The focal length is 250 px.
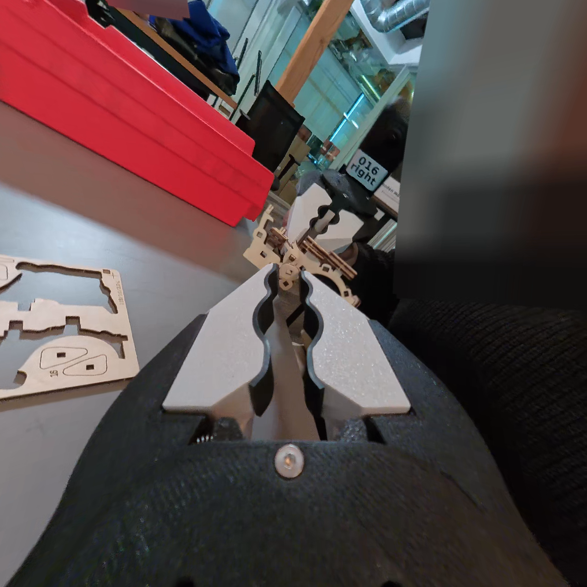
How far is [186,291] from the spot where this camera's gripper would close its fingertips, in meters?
0.121

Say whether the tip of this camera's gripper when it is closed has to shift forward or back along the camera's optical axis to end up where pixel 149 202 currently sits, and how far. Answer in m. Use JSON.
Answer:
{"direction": "forward", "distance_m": 0.135}

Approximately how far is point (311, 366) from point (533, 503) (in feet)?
0.632

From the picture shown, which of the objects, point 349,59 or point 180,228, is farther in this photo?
point 349,59

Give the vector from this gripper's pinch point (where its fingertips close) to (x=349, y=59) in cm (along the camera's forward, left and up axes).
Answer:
(441.8, -104.1, 433.4)

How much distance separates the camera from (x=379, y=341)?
3.31 inches

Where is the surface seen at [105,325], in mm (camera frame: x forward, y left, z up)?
(153, 117, -20)

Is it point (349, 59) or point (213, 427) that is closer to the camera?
point (213, 427)

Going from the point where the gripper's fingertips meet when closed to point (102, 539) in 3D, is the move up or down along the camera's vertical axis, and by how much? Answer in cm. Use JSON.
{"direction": "down", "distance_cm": 5.5}

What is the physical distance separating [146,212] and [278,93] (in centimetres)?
246.1

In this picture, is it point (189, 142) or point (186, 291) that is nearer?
point (186, 291)

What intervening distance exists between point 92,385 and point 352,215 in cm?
23.1

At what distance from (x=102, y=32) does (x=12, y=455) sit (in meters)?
0.535

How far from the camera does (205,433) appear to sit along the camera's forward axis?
0.061 metres

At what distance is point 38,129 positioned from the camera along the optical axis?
0.252m

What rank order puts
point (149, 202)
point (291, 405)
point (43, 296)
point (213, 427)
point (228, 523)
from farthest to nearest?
point (149, 202) > point (291, 405) > point (43, 296) > point (213, 427) > point (228, 523)

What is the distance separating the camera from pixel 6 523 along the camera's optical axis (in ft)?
0.281

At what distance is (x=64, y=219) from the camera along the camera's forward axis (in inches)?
7.61

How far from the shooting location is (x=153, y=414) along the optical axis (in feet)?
0.204

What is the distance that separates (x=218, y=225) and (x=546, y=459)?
1.294 ft

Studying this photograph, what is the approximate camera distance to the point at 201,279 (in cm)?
24.8

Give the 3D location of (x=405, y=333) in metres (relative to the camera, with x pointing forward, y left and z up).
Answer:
(0.282, -0.128, -0.045)

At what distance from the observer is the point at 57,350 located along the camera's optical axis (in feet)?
0.421

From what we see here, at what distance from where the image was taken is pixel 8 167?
0.637ft

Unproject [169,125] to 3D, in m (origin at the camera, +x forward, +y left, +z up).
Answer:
(0.278, 0.140, 0.190)

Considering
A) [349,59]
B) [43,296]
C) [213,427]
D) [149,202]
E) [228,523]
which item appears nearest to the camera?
[228,523]
